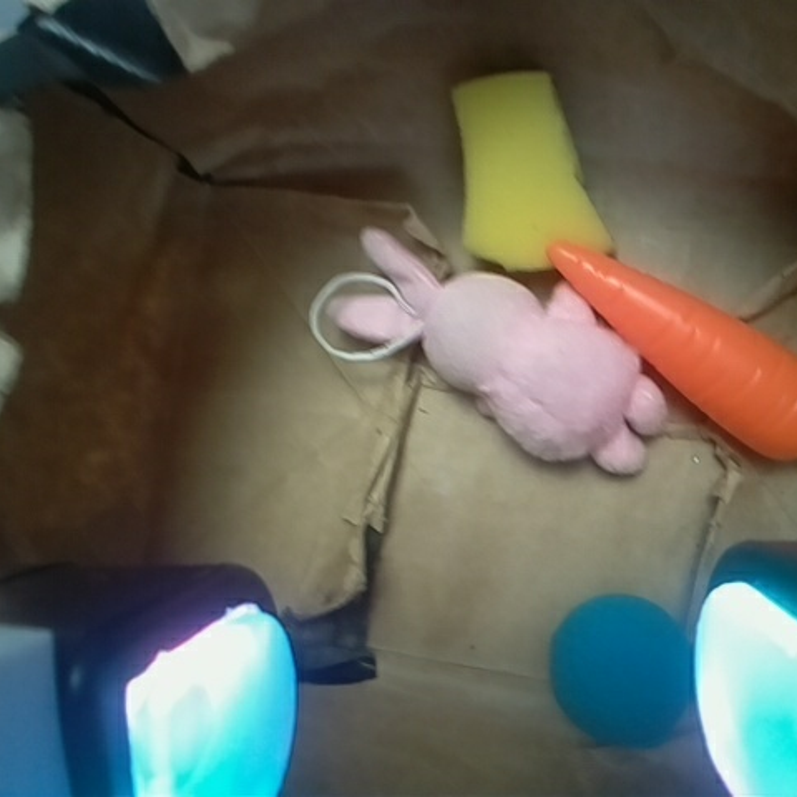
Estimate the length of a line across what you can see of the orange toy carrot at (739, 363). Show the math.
Actual size ≈ 2.6 cm
Opposite edges: (707, 413), (760, 332)
Size in the image = sqrt((760 - 707)^2 + (413 - 332)^2) = 97 px
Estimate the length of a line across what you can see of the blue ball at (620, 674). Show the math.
Actual size ≈ 4.0 cm
Opposite edges: (620, 595), (620, 746)
Size in the image = 746 - 595 = 151 px
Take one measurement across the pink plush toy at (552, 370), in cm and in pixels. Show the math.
Actual size ≈ 10.1 cm
Opposite edges: (367, 276), (661, 426)
Size in the image = sqrt((661 - 367)^2 + (426 - 276)^2) = 330 px
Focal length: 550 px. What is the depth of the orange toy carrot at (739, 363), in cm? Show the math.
Depth = focal length * actual size / size in the image = 550 * 2.6 / 97 = 14.7 cm
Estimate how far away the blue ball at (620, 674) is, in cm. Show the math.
Depth = focal length * actual size / size in the image = 550 * 4.0 / 151 = 14.6 cm
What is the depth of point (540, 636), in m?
0.18
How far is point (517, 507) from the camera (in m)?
0.18
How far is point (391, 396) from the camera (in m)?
0.19
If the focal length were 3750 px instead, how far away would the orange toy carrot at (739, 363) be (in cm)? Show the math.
Depth = focal length * actual size / size in the image = 3750 * 2.6 / 97 = 100.5 cm
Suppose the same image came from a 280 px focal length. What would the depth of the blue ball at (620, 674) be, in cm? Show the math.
Depth = focal length * actual size / size in the image = 280 * 4.0 / 151 = 7.4 cm
